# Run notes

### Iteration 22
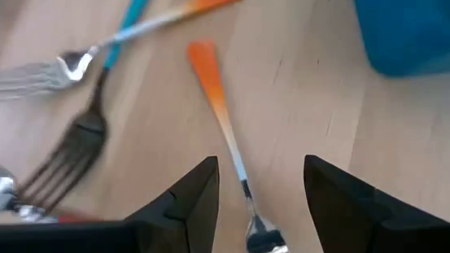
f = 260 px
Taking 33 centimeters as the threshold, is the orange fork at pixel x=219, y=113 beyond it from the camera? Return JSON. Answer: {"answer": false}
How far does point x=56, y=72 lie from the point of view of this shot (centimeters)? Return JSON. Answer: {"answer_cm": 17.0}
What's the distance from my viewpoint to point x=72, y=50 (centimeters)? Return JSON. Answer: {"answer_cm": 17.7}
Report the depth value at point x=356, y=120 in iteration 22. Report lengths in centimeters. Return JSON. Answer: {"answer_cm": 16.5}
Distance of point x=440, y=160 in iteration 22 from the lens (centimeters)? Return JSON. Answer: {"answer_cm": 15.9}

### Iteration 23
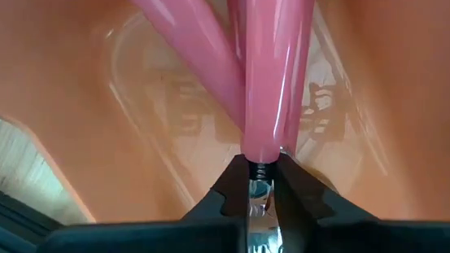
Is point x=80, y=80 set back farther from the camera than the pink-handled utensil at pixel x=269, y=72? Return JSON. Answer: {"answer": true}
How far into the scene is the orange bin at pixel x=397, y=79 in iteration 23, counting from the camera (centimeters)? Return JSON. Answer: {"answer_cm": 10.8}
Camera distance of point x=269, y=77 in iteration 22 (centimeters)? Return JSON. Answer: {"answer_cm": 17.1}
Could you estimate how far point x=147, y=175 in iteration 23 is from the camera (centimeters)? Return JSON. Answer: {"answer_cm": 14.2}
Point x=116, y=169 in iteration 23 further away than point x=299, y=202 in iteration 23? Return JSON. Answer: {"answer": true}
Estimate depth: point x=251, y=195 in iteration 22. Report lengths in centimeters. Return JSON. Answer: {"answer_cm": 15.8}
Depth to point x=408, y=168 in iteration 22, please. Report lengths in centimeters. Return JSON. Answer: {"answer_cm": 15.9}
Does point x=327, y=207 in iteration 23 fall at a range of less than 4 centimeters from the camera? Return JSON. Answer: {"answer": false}
